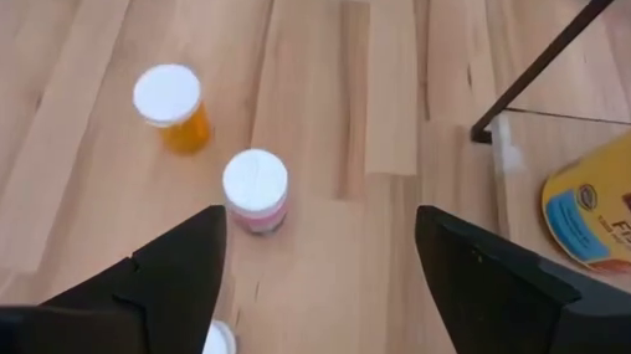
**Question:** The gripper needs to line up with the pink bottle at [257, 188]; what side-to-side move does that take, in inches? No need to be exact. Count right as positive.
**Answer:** -1

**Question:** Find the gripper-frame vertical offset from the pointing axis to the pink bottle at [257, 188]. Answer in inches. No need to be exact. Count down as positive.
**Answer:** 2

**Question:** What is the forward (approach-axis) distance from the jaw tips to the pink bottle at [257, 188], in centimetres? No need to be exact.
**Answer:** 12

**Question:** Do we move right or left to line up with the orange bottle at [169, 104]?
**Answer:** left

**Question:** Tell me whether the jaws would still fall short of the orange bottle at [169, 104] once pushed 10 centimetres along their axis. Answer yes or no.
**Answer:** yes

